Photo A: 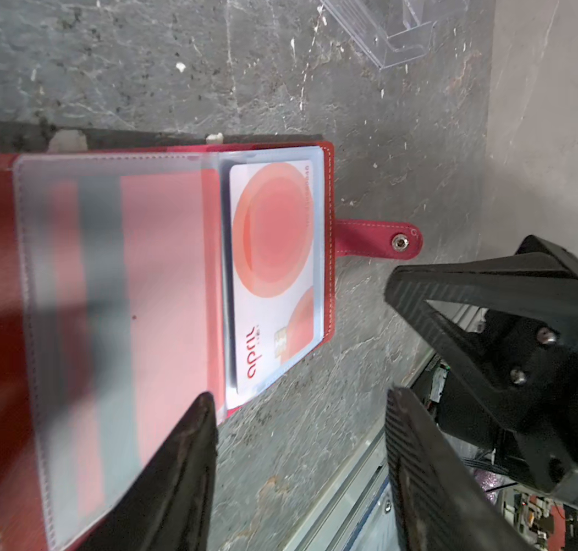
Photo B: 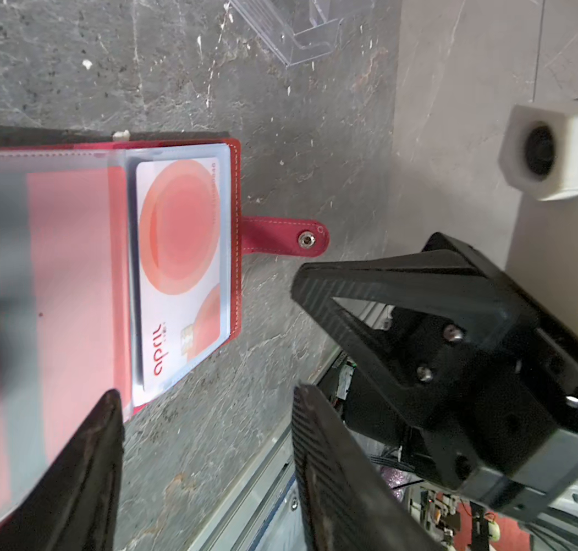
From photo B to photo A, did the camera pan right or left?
left
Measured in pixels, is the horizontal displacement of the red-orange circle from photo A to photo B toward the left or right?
left
